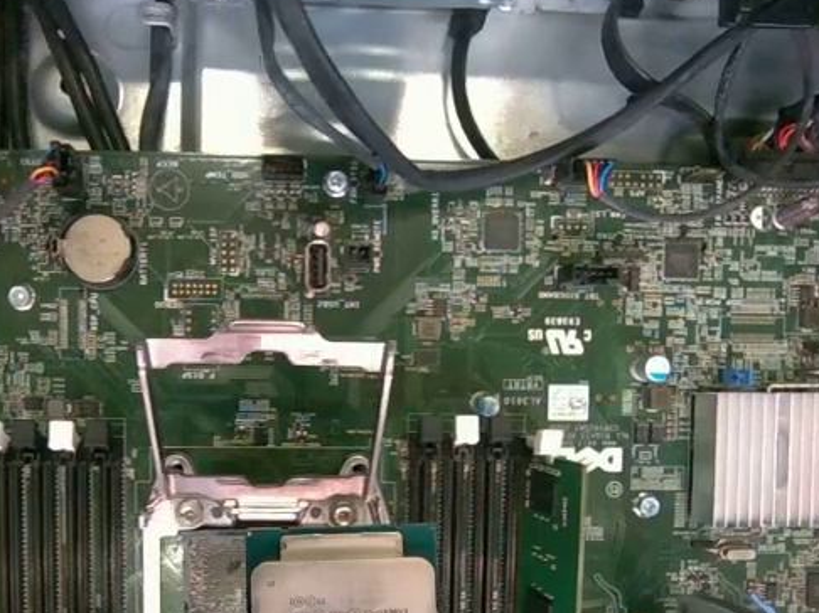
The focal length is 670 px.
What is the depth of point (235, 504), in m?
0.198
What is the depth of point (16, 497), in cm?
20.0
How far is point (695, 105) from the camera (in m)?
0.201
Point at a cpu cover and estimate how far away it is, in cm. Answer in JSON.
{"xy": [263, 509], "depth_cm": 19.7}
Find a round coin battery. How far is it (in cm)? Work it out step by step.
Location: (96, 248)
Edges: (70, 222), (125, 277)
Apparent size = sqrt((125 - 70)**2 + (277 - 222)**2) = 78 px
Actual size ~ 2.3 cm
Depth = focal length * actual size / apparent size = 670 * 2.3 / 78 = 19.8 cm
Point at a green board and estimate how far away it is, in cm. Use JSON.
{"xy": [450, 280], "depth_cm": 20.7}
